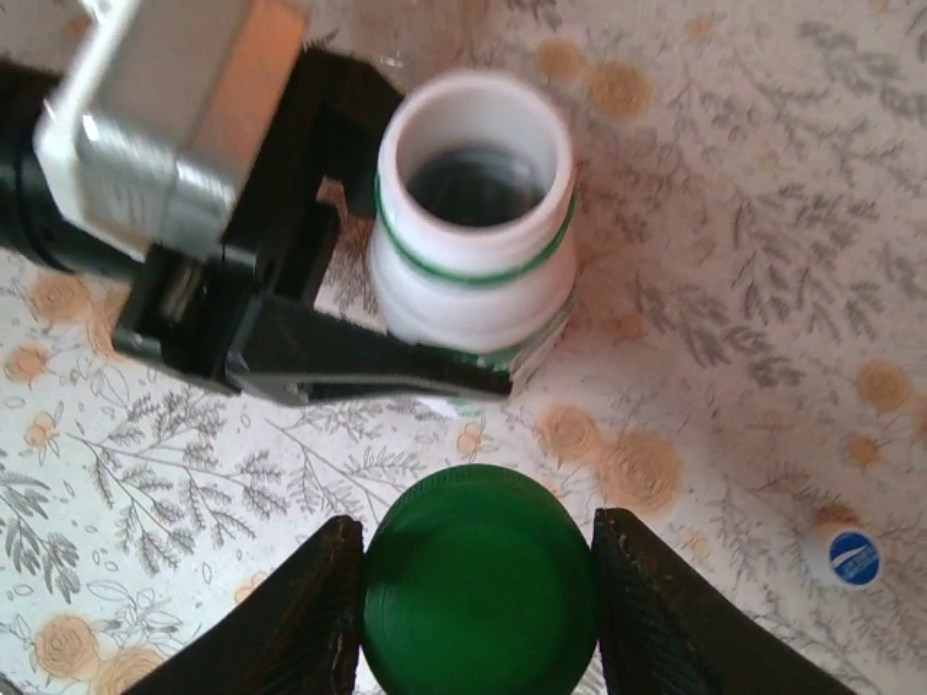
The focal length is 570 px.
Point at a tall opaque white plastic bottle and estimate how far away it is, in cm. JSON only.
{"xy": [487, 290], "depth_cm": 11.5}
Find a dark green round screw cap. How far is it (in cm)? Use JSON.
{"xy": [481, 578], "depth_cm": 9.1}
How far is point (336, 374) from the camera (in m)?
0.14
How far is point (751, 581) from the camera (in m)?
0.28
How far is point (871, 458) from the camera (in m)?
0.29
